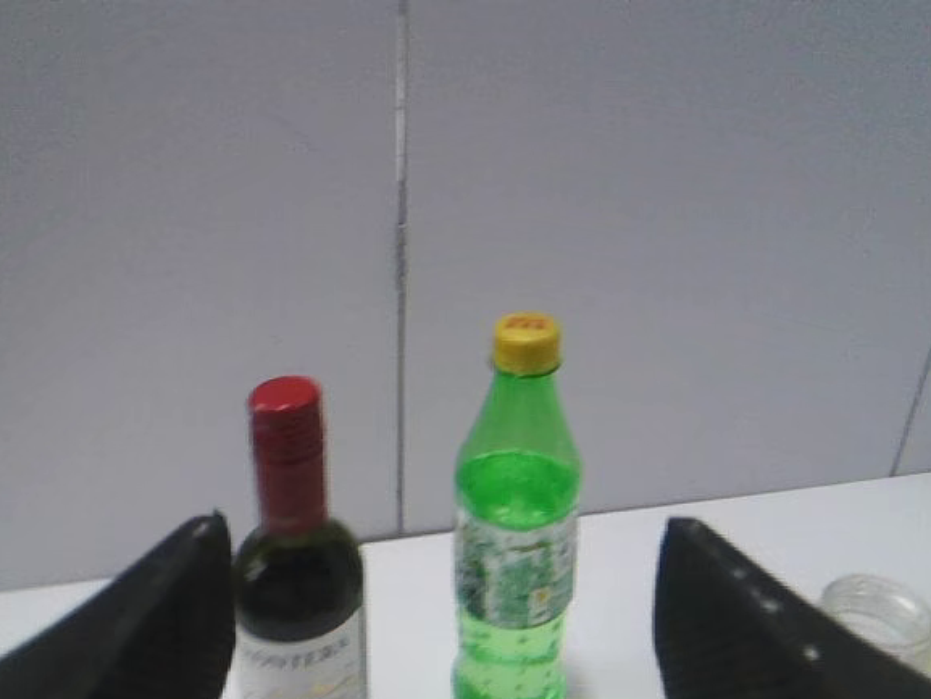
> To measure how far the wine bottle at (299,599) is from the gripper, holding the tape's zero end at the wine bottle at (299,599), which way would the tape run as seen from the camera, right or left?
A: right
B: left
A
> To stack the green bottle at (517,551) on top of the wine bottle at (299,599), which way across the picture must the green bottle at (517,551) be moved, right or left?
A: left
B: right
A
